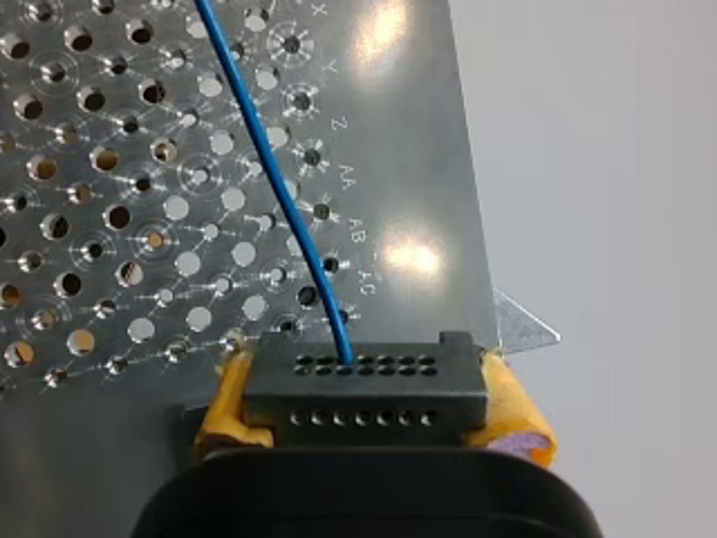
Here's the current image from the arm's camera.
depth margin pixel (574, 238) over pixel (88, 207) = 64 millimeters
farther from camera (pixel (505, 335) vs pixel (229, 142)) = pixel (505, 335)
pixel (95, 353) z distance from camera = 232 millimeters
